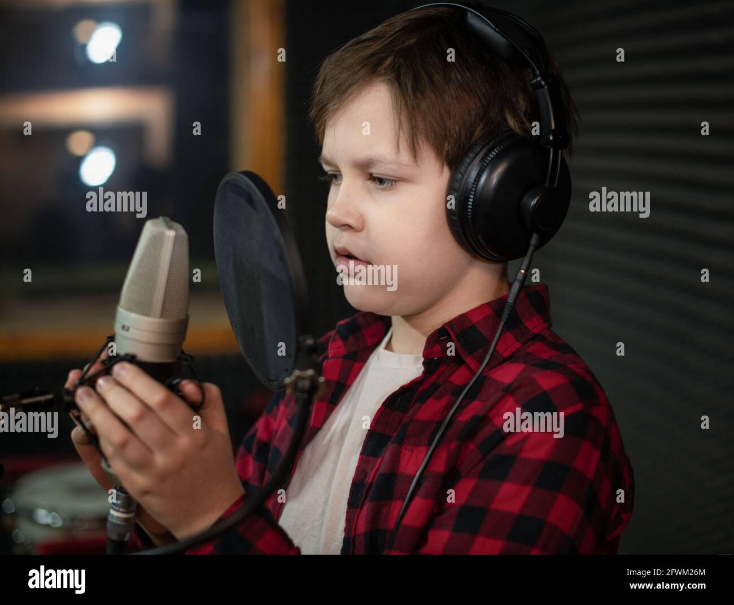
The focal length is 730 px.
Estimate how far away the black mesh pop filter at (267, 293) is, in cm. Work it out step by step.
Edges: (230, 172), (283, 385)
Physical size ≈ 21.9 cm
Size in the image = √((283 − 230)² + (385 − 172)²) = 219 px
Depth = focal length × physical size / size in the image = 730 × 21.9 / 219 = 73.0 cm
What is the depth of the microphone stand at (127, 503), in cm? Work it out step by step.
Edges: (113, 335), (168, 538)
Physical size ≈ 21.3 cm
Size in the image = √((168 − 113)² + (538 − 335)²) = 210 px
Depth = focal length × physical size / size in the image = 730 × 21.3 / 210 = 74.0 cm
